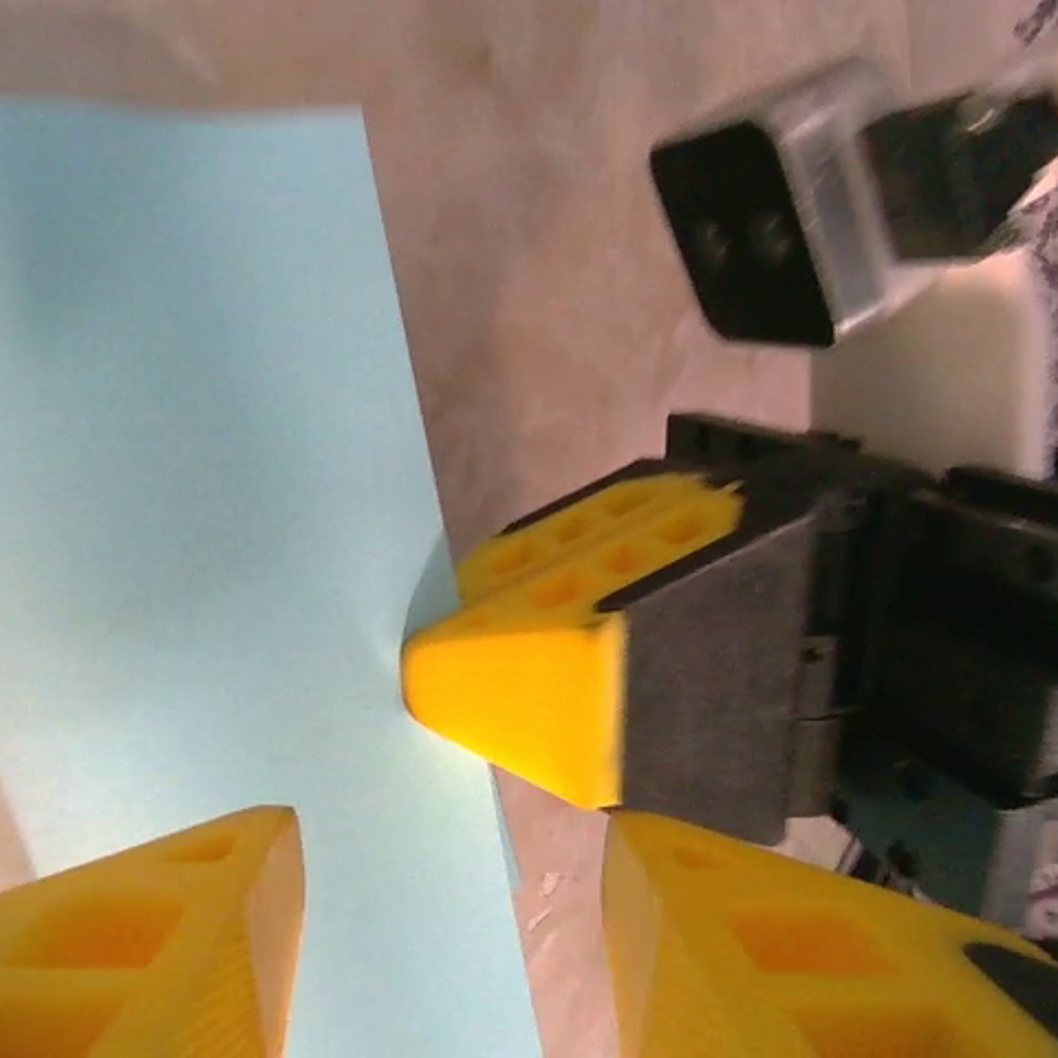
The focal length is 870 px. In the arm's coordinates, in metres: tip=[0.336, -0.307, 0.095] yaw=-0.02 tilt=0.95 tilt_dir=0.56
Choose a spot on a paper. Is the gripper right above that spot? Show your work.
Paper: at (67, 395)
Where the gripper would land: (104, 741)
Gap right in the image ≈ -0.007 m
Gap up in the image ≈ 0.057 m
Image right, in the arm's axes = (cos(yaw), sin(yaw)) = (cos(-0.02), sin(-0.02)) = (1.000, -0.020)
Image up, in the arm's axes = (-sin(yaw), cos(yaw)) = (0.020, 1.000)
Move = gap right × image right + gap up × image up = -0.007 × (1.000, -0.020) + 0.057 × (0.020, 1.000) = (-0.006, 0.057) m
New position = tip + move = (0.336, -0.307) + (-0.006, 0.057) = (0.330, -0.250) m
Distance to move = √((-0.006)² + 0.057²) = 0.057 m
Lined up (within 0.02 m)? 0.057 ≥ 0.02, so no
